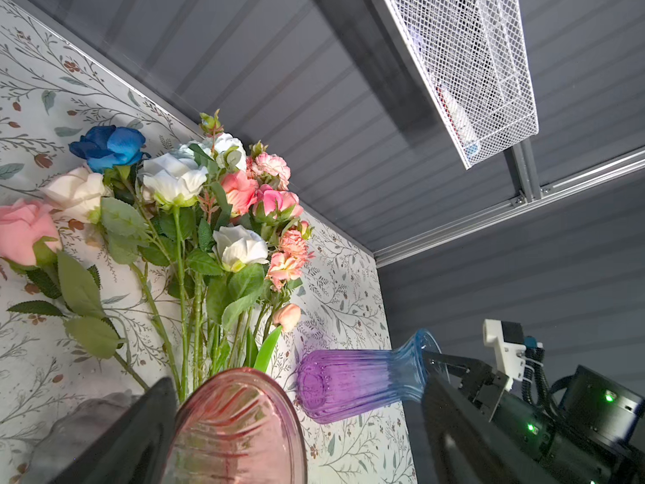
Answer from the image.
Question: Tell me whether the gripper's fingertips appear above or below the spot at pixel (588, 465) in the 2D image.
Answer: Above.

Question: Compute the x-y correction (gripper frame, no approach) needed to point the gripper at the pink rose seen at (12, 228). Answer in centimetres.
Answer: 23.9 cm left, 2.1 cm down.

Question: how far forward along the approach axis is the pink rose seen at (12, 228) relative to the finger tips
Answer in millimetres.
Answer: 158 mm.

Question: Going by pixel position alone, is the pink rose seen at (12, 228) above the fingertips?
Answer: Yes.

